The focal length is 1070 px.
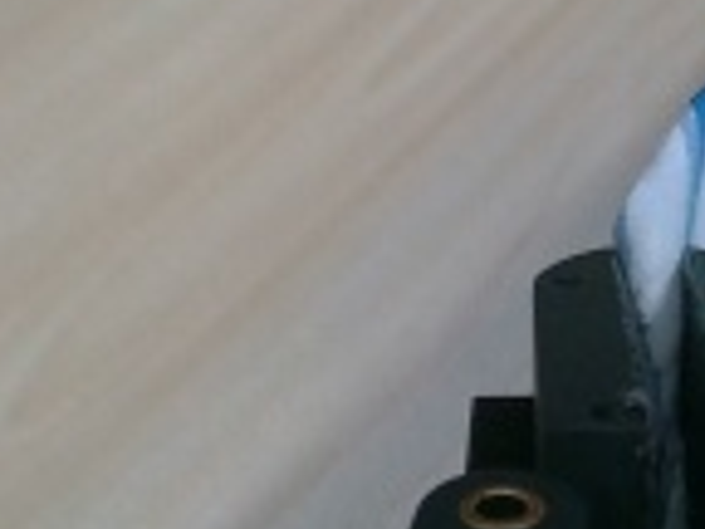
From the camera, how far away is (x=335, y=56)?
9.79 inches

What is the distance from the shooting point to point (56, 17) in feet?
0.883

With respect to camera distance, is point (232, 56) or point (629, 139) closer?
point (629, 139)

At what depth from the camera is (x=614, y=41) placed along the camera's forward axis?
238 mm

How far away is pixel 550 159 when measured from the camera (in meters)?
0.224

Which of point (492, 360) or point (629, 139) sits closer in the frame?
point (492, 360)

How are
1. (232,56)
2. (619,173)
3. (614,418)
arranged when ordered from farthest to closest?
1. (232,56)
2. (619,173)
3. (614,418)

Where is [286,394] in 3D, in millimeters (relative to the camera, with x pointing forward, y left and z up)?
(207, 11, -25)

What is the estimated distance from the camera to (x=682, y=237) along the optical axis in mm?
103

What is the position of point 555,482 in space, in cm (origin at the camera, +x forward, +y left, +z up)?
(7.1, -1.4, -1.5)

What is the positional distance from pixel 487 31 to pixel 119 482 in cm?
12.5

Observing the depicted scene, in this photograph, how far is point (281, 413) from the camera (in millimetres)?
205

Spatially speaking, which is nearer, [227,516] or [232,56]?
[227,516]

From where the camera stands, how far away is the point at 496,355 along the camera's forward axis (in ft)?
0.663

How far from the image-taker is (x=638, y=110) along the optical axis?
227 millimetres

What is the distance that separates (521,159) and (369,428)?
0.221ft

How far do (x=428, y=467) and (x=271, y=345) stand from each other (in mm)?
41

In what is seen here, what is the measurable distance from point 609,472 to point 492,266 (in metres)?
0.141

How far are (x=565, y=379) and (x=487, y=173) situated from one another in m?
0.148

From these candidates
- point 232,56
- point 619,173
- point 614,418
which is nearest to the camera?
point 614,418

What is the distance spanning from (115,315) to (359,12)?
0.296 feet

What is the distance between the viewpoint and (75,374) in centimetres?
21.7

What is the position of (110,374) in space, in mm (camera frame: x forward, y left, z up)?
(216, 45, -21)
